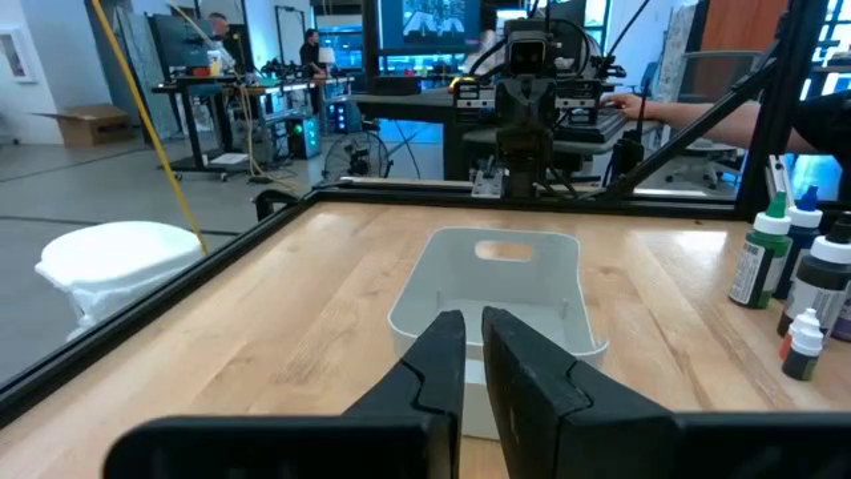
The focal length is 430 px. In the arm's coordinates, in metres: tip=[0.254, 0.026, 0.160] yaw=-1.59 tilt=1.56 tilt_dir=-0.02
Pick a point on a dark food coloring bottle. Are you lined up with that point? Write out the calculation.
Dark food coloring bottle: pixel (802, 358)
Spot straight below the gripper: below the image
Gap right in the image ~ 0.281 m
Gap up in the image ~ 0.185 m
Image right, in the arm's axes = (cos(yaw), sin(yaw)) = (cos(-1.59), sin(-1.59)) = (-0.019, -1.000)
Image up, in the arm's axes = (-sin(yaw), cos(yaw)) = (1.000, -0.019)
Move = gap right * image right + gap up * image up = 0.281 * (-0.019, -1.000) + 0.185 * (1.000, -0.019) = (0.180, -0.285) m
Target = tip + move = (0.254, 0.026) + (0.180, -0.285) = (0.434, -0.259) m
Distance to move = sqrt(0.180**2 + (-0.285)**2) = 0.337 m
Lined up (within 0.02 m)? 0.337 >= 0.02, so no
